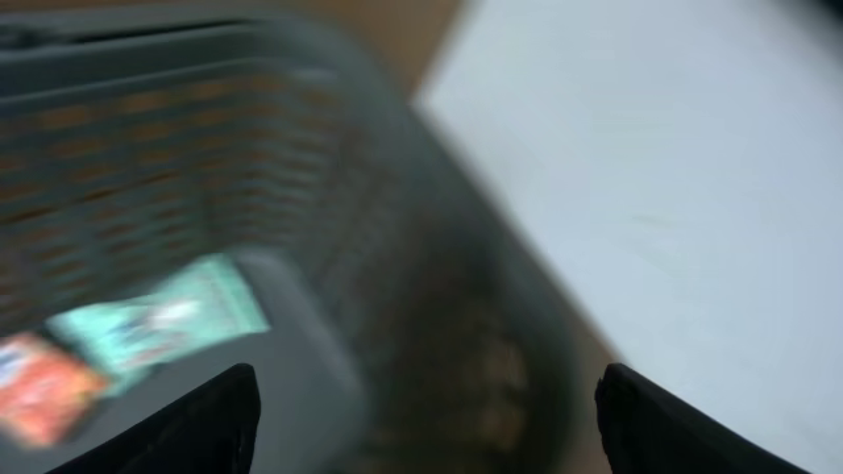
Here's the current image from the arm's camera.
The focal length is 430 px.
**Question:** How far are the fingers' ends from the white-green package at (136, 333)? (Unit: cm)
**Answer:** The white-green package at (136, 333) is 33.3 centimeters away.

